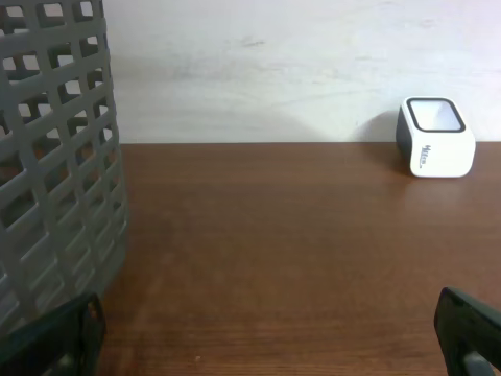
The remaining forward travel before the fingers are even with the grey basket located at column 33, row 178 is 107 millimeters.
Lining my fingers up with the grey basket located at column 33, row 178 takes a sideways move of 138 millimeters to the left.
